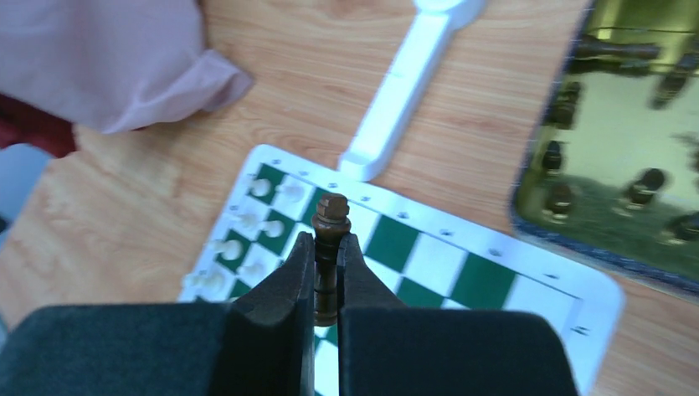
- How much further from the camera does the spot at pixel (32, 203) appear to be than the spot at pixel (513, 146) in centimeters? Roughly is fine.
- approximately 29 centimetres
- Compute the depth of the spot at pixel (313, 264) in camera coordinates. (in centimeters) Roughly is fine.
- approximately 11 centimetres
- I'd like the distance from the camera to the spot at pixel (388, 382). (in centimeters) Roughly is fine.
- approximately 3 centimetres
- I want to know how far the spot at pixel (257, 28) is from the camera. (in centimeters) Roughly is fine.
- approximately 44 centimetres
